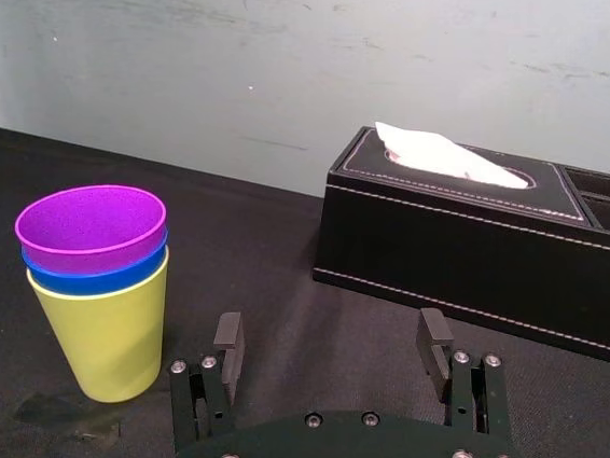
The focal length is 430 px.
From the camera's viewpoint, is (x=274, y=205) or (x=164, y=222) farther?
(x=274, y=205)

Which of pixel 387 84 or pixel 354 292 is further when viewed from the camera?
pixel 387 84

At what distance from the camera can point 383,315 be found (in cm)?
31.6

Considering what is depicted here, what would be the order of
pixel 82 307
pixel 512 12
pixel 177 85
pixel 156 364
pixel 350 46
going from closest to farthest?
pixel 82 307 → pixel 156 364 → pixel 512 12 → pixel 350 46 → pixel 177 85

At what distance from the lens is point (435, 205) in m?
0.281

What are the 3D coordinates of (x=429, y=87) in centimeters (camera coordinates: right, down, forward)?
(18.4, -20.9, 62.4)

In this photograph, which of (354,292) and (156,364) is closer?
(156,364)

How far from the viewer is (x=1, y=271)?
0.314 m

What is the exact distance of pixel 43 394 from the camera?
230 mm

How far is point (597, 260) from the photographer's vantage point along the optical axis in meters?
0.264

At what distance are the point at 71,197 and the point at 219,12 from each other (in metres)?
0.563

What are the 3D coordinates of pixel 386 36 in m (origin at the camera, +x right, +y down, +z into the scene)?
(0.118, -0.280, 0.611)

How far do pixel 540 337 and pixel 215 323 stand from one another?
9.09 inches

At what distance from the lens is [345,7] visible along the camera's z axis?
60.9 centimetres

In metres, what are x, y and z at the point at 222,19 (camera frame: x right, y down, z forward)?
(-0.132, -0.335, 0.673)

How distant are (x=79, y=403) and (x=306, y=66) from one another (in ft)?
1.884

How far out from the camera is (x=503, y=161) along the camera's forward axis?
14.00 inches

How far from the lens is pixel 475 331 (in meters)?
0.310

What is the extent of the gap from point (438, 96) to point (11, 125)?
88.7 cm

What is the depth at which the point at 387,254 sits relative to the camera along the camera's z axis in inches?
12.24

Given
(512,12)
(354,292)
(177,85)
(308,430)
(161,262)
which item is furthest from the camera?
(177,85)

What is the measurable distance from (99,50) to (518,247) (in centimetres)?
78.7

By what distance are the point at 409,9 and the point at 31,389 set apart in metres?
0.608
